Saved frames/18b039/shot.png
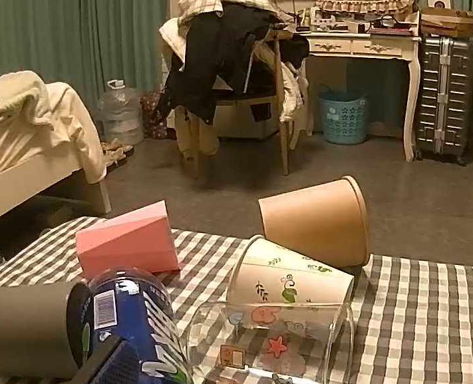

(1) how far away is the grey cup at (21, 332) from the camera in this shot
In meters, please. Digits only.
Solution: 0.24
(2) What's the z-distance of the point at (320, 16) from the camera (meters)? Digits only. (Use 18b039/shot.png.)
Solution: 2.27
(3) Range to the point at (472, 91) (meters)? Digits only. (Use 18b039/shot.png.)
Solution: 1.89
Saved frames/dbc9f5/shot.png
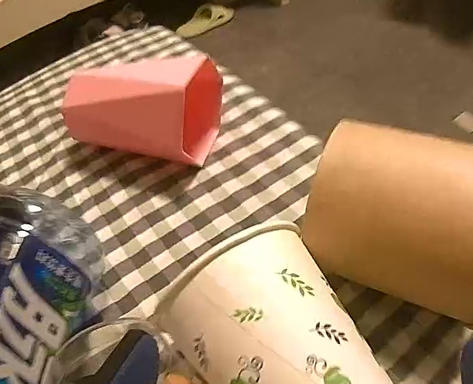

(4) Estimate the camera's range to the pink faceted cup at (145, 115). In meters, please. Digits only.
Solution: 0.23
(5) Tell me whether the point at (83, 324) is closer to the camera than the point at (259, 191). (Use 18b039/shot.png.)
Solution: Yep.
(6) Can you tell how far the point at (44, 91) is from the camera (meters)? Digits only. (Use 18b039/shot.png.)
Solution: 1.40
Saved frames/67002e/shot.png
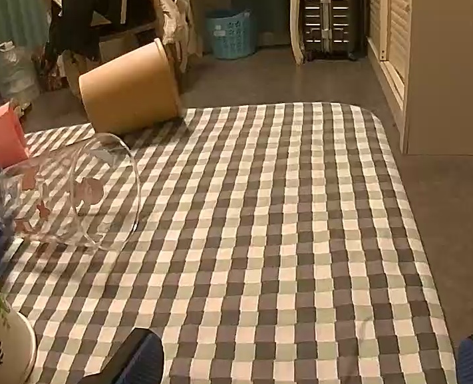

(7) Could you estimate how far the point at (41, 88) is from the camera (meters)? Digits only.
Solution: 2.65
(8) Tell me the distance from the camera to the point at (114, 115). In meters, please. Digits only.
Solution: 0.38
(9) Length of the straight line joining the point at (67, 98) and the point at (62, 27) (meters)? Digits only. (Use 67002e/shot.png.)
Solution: 0.89
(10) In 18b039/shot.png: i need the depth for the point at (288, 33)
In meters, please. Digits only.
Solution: 1.82
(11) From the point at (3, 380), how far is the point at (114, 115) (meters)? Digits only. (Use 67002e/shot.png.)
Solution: 0.27
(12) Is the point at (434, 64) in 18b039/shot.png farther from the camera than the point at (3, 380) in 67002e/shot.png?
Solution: Yep.
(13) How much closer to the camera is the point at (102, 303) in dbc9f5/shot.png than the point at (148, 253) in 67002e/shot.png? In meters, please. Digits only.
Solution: 0.05
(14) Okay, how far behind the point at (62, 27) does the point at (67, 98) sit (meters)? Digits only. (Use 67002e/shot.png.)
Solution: 0.83
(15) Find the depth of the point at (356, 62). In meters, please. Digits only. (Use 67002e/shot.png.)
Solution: 2.13
